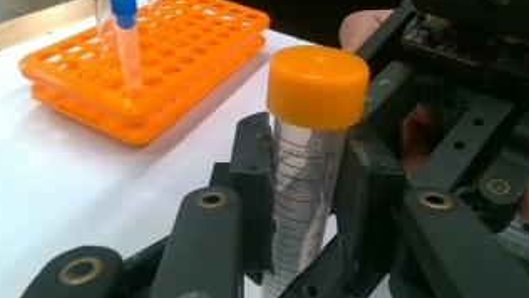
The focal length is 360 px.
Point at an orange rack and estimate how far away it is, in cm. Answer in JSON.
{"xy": [200, 34], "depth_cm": 37.0}
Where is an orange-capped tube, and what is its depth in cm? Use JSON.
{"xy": [318, 82], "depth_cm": 7.6}
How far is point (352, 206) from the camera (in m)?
0.08
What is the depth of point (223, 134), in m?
0.33
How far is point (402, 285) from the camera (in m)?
0.07
